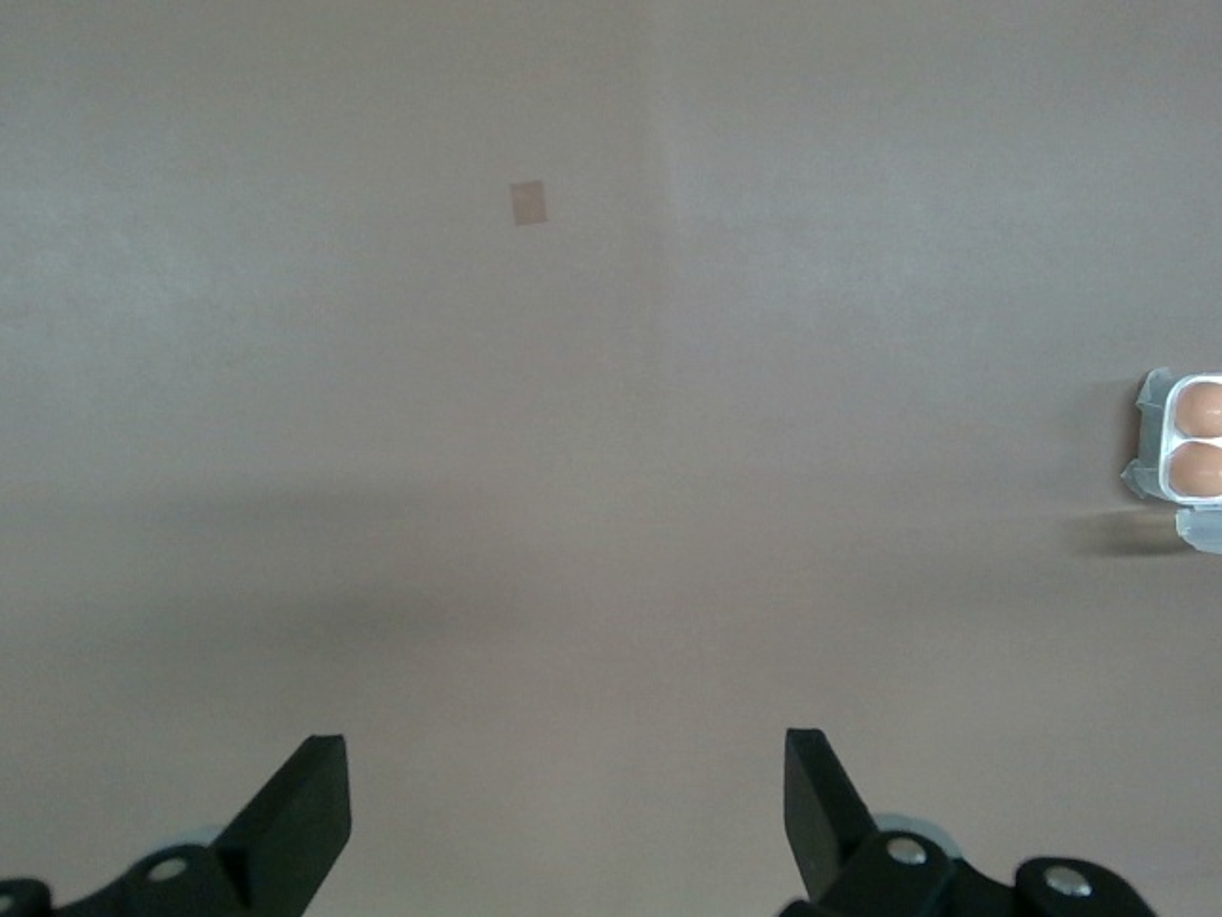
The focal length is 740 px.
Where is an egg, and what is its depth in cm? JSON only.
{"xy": [1190, 463], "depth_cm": 54.7}
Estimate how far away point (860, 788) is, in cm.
62.2
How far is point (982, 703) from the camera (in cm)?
61.4
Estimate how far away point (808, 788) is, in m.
0.13
